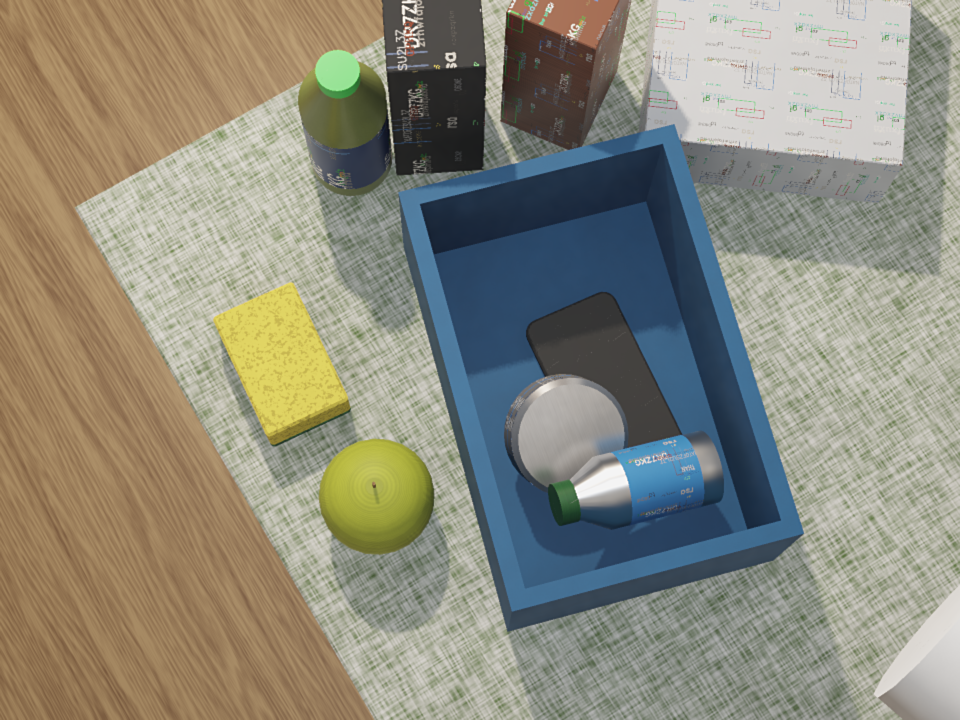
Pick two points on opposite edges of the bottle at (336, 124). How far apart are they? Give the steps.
True size ≈ 6.0 cm
Edges: (304, 131), (387, 114)
Apparent size = sqrt((387 - 304)^2 + (131 - 114)^2) = 85 px
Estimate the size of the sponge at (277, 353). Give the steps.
True size ≈ 10.4 cm
Edges: (253, 299), (312, 428)
Apparent size = sqrt((312 - 253)^2 + (428 - 299)^2) = 142 px
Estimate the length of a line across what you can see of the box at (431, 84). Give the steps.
True size ≈ 6.6 cm
Edges: (388, 88), (485, 81)
Apparent size = sqrt((485 - 388)^2 + (88 - 81)^2) = 97 px
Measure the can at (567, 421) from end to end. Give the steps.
True size ≈ 8.5 cm
Edges: (508, 455), (613, 396)
Apparent size = sqrt((613 - 508)^2 + (455 - 396)^2) = 120 px
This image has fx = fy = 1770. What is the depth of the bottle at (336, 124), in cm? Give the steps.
Distance = focal length * true size / apparent size = 1770 * 6.0 / 85 = 124.9 cm
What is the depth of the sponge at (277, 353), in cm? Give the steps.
Distance = focal length * true size / apparent size = 1770 * 10.4 / 142 = 129.6 cm
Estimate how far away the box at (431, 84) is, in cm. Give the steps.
Distance = focal length * true size / apparent size = 1770 * 6.6 / 97 = 120.4 cm
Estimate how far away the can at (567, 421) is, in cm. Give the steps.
Distance = focal length * true size / apparent size = 1770 * 8.5 / 120 = 125.4 cm
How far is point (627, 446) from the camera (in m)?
1.26
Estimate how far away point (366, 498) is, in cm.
121.6
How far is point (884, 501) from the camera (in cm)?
129.5
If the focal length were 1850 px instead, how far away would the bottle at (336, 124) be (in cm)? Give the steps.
Distance = focal length * true size / apparent size = 1850 * 6.0 / 85 = 130.6 cm
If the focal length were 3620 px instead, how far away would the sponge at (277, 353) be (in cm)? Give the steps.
Distance = focal length * true size / apparent size = 3620 * 10.4 / 142 = 265.1 cm
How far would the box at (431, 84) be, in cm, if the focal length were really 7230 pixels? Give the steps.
Distance = focal length * true size / apparent size = 7230 * 6.6 / 97 = 491.9 cm
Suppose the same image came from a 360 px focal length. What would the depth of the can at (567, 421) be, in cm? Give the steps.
Distance = focal length * true size / apparent size = 360 * 8.5 / 120 = 25.5 cm
